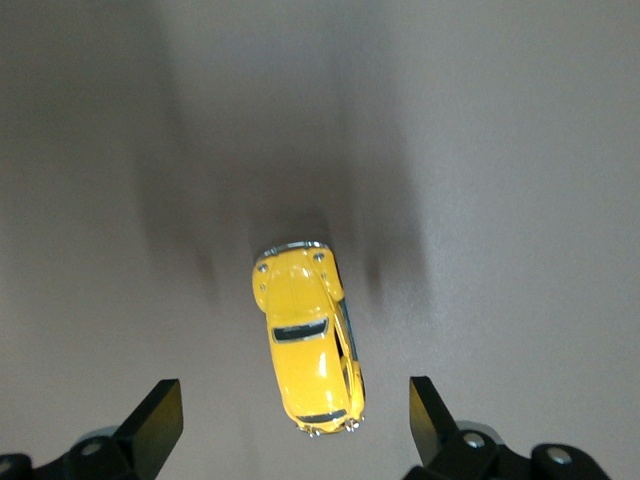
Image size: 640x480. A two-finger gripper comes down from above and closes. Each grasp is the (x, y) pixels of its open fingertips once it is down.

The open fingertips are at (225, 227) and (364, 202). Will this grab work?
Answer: No

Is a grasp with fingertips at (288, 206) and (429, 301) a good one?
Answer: No

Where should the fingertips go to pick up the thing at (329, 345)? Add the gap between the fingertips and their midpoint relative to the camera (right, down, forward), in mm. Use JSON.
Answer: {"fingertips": [[263, 350], [372, 324]], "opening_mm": 63, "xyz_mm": [-3, 53, 213]}

